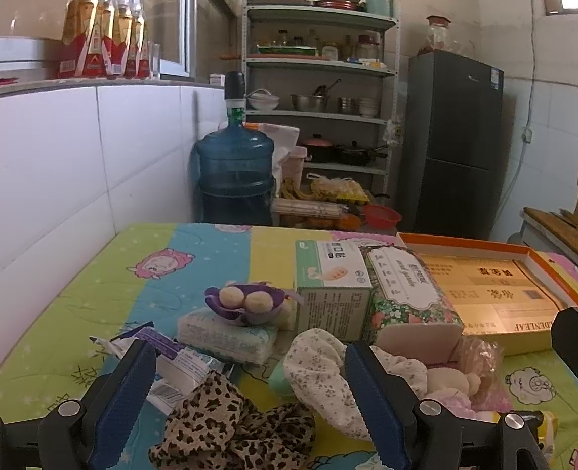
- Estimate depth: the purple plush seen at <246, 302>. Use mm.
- 228 mm.
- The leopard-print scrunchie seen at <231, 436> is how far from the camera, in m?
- 0.158 m.
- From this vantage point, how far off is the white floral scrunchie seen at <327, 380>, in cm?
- 19.0 cm.
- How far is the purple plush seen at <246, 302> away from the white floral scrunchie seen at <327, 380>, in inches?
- 3.3 in.
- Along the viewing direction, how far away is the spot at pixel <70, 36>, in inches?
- 12.7 in.
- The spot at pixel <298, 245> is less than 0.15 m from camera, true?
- No.
